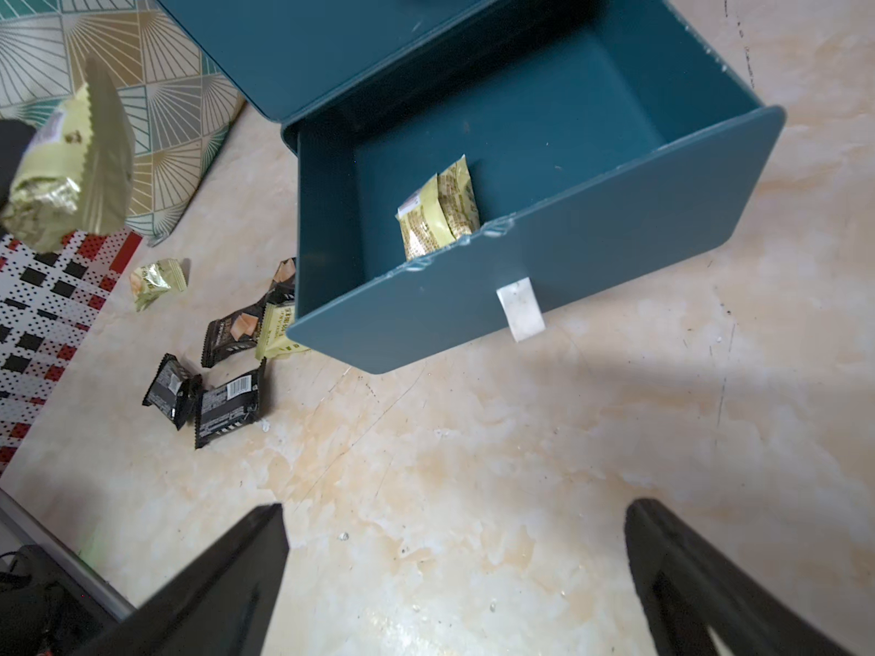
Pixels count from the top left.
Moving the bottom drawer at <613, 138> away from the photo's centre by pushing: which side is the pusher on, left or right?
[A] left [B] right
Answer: A
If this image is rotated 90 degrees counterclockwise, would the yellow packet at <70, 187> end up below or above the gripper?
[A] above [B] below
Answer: B
